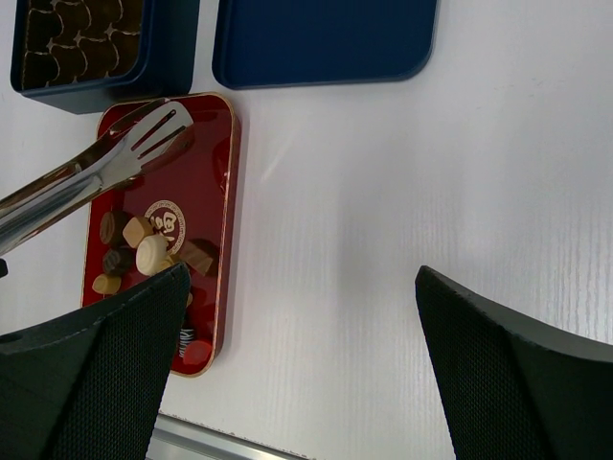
Q1. How far are the fingers' ends from the red tray seen at 194,187?
A1. approx. 22.0 cm

